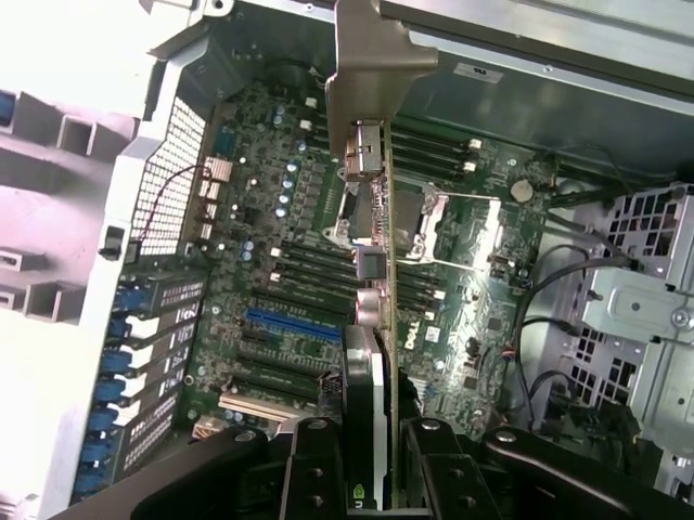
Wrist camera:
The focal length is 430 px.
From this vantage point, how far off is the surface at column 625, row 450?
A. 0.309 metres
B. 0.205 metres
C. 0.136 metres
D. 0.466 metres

A.

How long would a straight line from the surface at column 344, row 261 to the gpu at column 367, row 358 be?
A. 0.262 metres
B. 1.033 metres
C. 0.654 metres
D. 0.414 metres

A.

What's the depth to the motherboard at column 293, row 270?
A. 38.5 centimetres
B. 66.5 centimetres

A.

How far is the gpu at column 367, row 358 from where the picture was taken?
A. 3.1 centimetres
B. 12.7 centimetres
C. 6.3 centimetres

B.

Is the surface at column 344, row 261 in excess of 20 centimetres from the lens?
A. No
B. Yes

B.

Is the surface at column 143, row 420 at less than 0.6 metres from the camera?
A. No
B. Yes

B.

